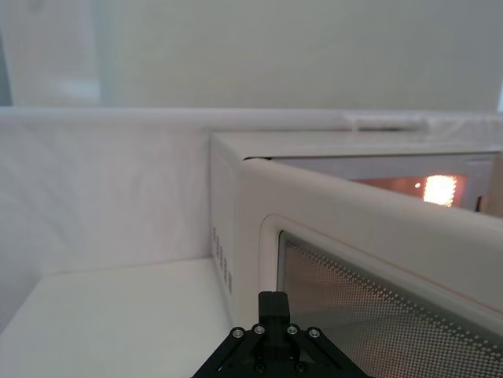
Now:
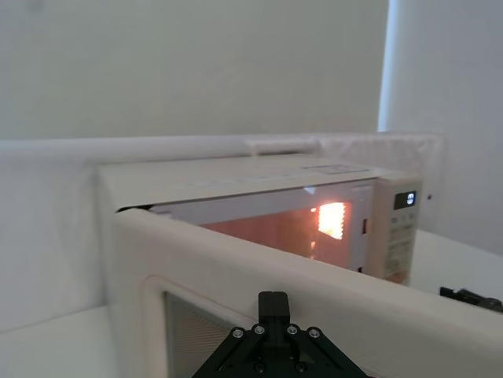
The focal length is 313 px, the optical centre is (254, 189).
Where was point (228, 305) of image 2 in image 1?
[342, 240]
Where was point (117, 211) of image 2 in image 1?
[242, 160]
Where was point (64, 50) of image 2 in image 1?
[189, 30]
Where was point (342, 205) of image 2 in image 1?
[453, 178]
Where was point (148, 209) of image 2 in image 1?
[269, 160]
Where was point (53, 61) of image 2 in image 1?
[180, 40]
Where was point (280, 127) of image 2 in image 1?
[383, 105]
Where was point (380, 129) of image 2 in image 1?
[501, 110]
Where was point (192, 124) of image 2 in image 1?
[294, 99]
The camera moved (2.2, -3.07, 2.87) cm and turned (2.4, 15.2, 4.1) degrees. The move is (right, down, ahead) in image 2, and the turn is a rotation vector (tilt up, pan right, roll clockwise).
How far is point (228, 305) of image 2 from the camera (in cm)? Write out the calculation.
Same point in image 1: (342, 240)
Lens distortion: small
Without the rotation = (342, 240) rotated by (-2.4, -15.2, -4.1) degrees = (261, 248)
Parallax in y = 248 - 305 = -57 px
Pixels from centre = 248 - 189 = 59 px
Depth = (focal length * move down - pixels from centre * move ahead) / parallax = (313 * (-3.07) - 59 * 2.87) / (-57) = (-960.91 - 169.33) / (-57) = -1130.24 / (-57) = 19.8 cm
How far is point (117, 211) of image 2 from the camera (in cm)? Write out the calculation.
Same point in image 1: (242, 160)
Lens distortion: small
Without the rotation = (242, 160) rotated by (-2.4, -15.2, -4.1) degrees = (154, 176)
Parallax in x = 154 - 117 = 37 px
Pixels from centre = 154 - 254 = -100 px
Depth = (focal length * move right - pixels from centre * move ahead) / parallax = (313 * 2.2 - (-100) * 2.87) / 37 = (688.6 - (-287)) / 37 = 975.6 / 37 = 26.4 cm
